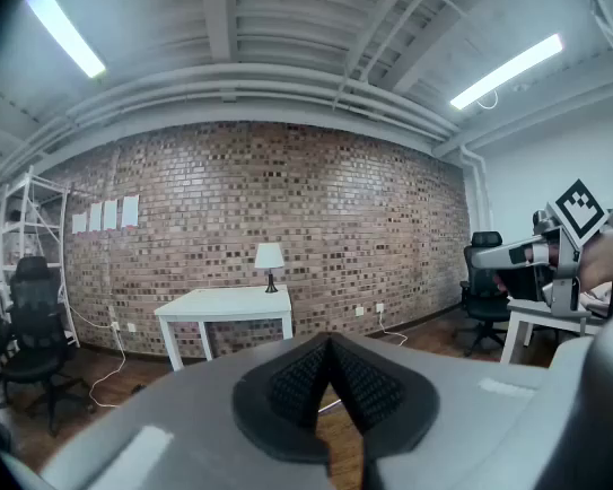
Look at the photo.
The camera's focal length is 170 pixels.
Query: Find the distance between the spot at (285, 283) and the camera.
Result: 153 cm.
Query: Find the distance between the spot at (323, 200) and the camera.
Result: 163 cm.
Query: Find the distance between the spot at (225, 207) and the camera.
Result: 145 cm.
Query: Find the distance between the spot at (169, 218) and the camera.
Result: 134 cm.
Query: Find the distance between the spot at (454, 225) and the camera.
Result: 205 cm.
